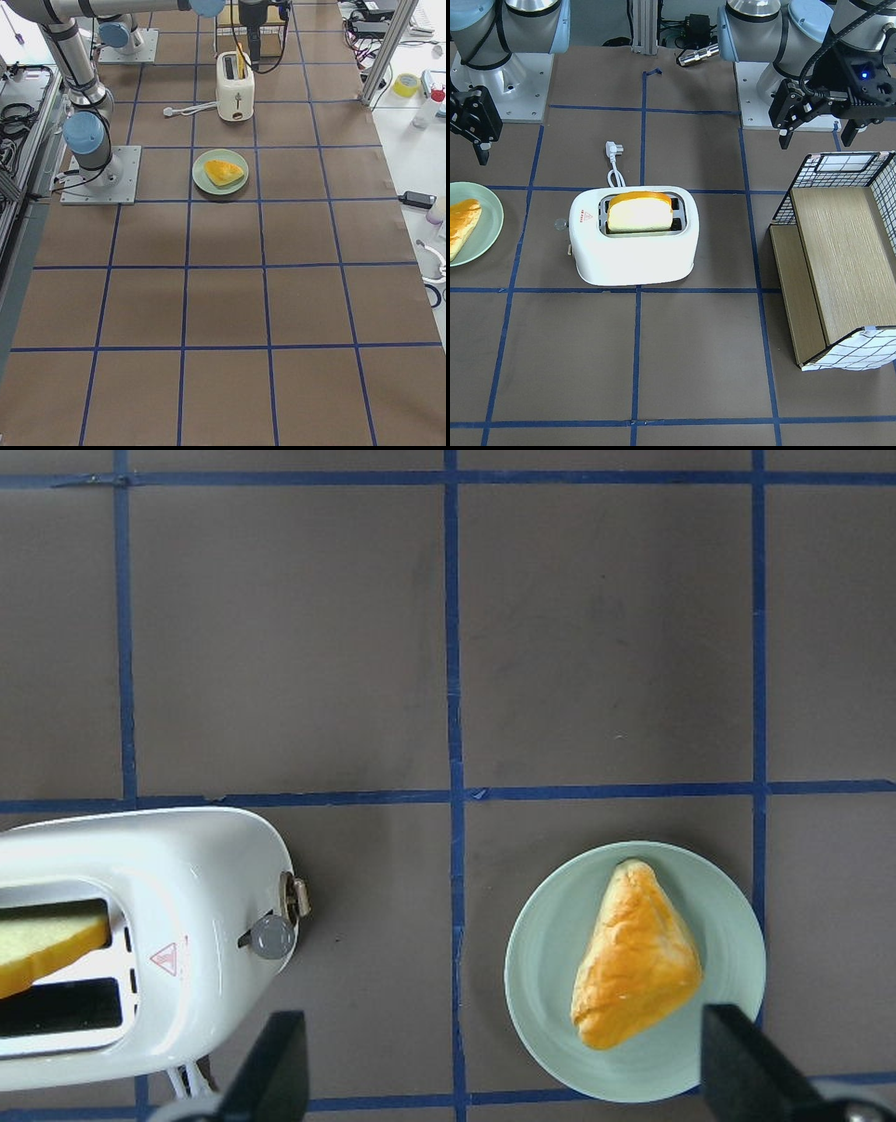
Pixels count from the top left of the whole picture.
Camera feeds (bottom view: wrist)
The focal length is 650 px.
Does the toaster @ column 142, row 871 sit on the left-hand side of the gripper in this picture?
yes

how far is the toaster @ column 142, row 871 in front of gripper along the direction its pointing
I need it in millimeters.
170 mm

